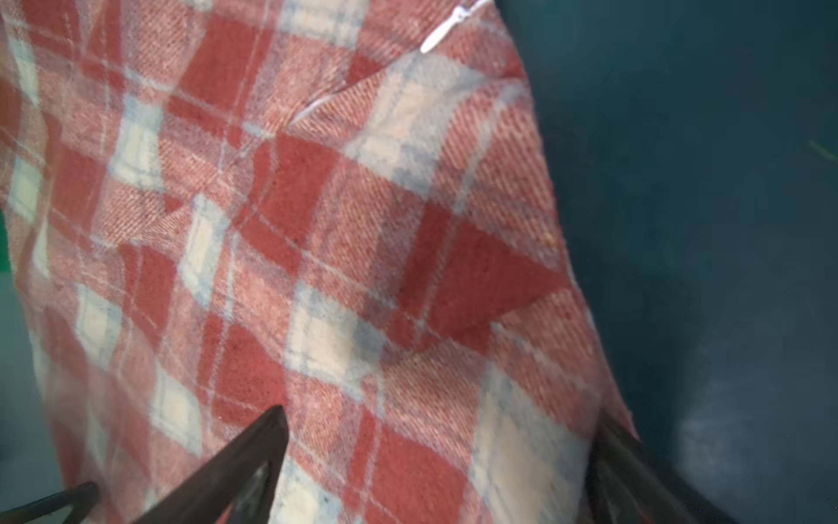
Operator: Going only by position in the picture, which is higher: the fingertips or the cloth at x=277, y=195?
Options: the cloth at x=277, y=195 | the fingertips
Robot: the cloth at x=277, y=195
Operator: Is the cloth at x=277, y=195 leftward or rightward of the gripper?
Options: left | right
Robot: left
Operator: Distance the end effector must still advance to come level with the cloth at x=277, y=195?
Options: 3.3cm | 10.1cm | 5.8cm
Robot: 5.8cm
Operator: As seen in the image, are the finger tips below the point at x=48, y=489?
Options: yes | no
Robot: no
